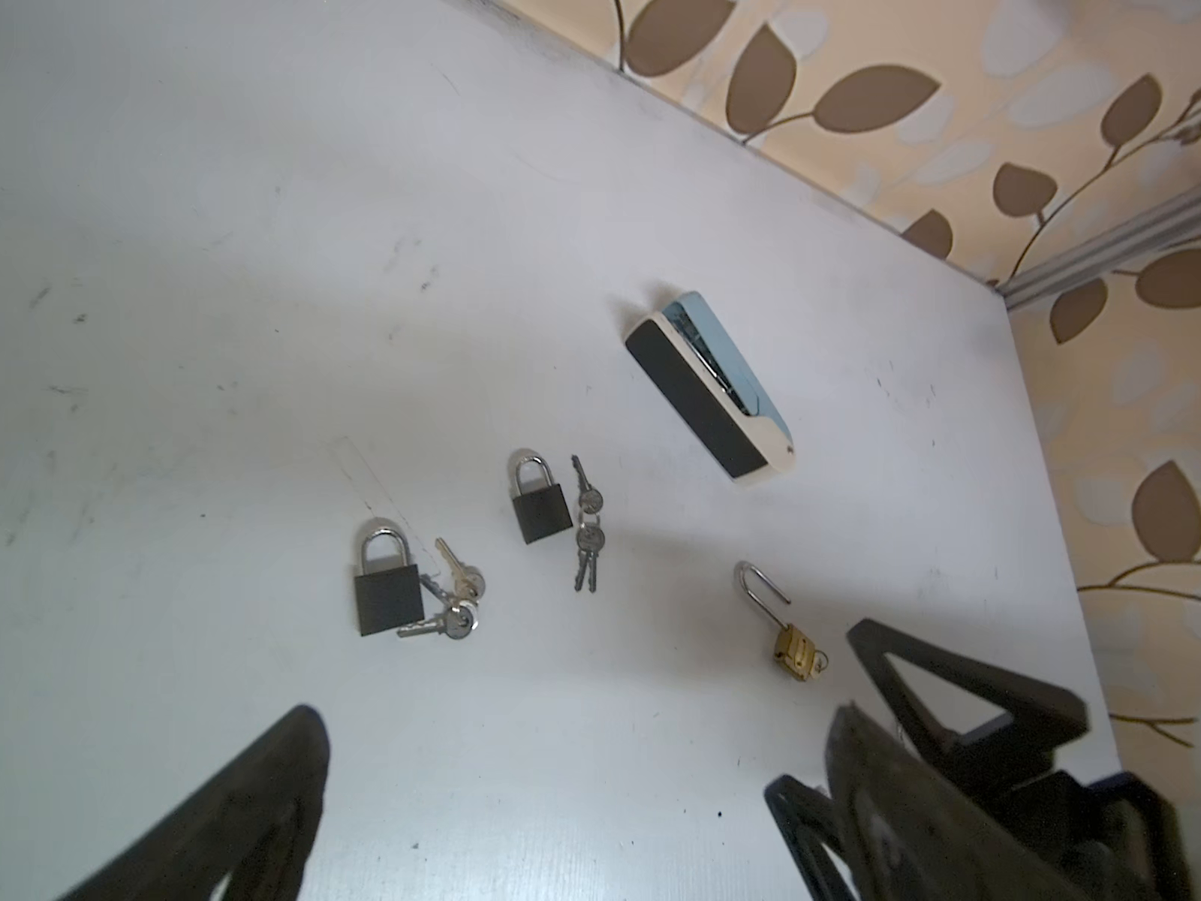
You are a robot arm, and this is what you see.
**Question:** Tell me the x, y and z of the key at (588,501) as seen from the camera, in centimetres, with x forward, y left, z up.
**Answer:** (33.7, -0.6, -3.2)

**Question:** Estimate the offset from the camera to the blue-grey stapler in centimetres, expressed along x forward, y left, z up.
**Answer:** (36.2, -7.5, 6.8)

